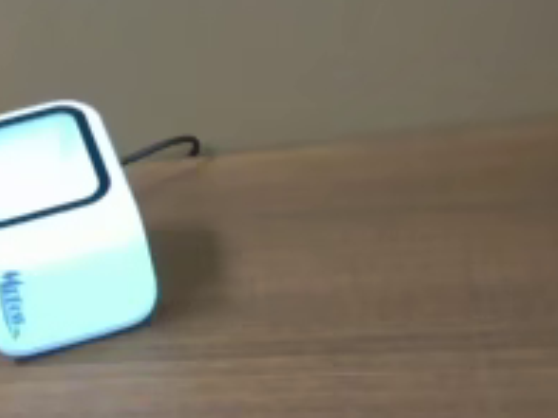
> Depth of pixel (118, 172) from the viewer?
0.478 meters
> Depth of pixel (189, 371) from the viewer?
0.430 meters
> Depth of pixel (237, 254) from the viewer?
0.518 meters
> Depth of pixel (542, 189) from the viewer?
0.541 meters
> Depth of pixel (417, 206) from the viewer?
0.542 meters
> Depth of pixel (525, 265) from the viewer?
0.473 meters
